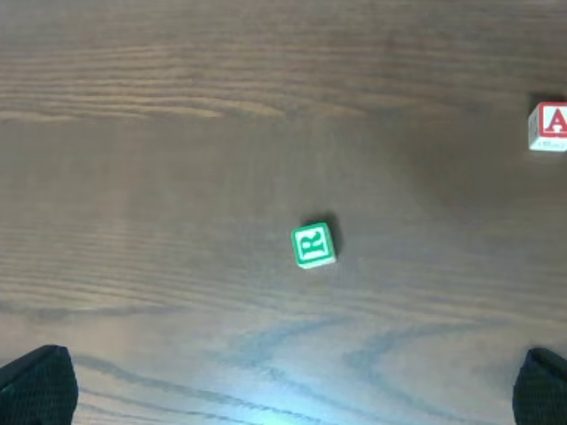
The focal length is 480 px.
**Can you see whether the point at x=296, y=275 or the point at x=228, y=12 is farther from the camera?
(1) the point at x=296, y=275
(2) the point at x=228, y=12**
2

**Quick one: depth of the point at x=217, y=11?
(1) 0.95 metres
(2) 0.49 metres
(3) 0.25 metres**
2

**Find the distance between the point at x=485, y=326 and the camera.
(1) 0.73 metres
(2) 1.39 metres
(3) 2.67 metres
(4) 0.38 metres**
4

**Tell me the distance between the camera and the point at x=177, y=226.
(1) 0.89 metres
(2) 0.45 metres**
2

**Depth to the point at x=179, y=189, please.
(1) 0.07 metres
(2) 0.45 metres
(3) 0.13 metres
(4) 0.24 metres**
2

